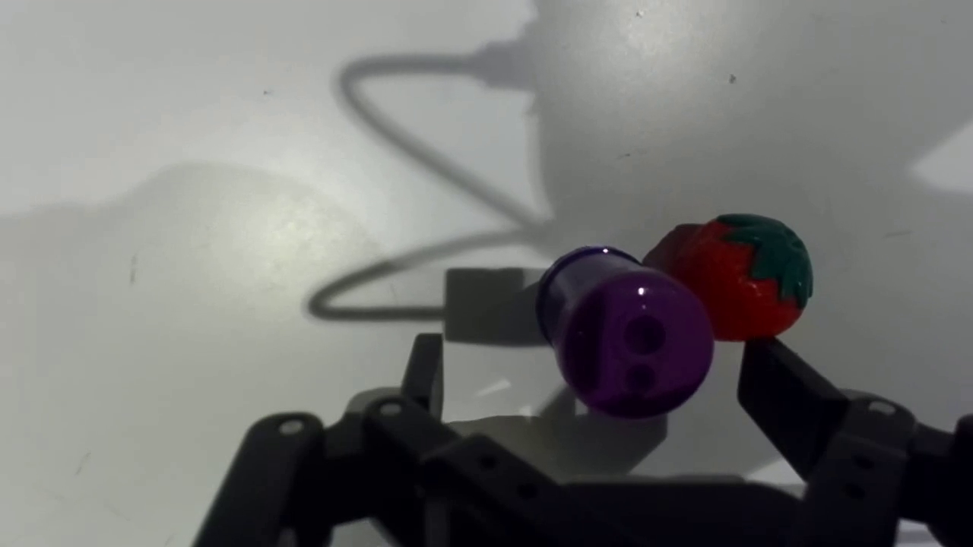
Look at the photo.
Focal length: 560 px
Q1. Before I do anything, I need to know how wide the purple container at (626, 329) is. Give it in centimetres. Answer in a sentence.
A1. The purple container at (626, 329) is approximately 4.3 cm in width.

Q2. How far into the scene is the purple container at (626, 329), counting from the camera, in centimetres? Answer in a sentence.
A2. The purple container at (626, 329) is at a depth of 15.6 cm.

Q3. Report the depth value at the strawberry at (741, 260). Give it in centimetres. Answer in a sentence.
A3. In camera coordinates, the strawberry at (741, 260) has a depth of 17.2 cm.

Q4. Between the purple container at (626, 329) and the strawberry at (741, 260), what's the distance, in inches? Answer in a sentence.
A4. The Euclidean distance from the purple container at (626, 329) to the strawberry at (741, 260) measures 1.8 in.

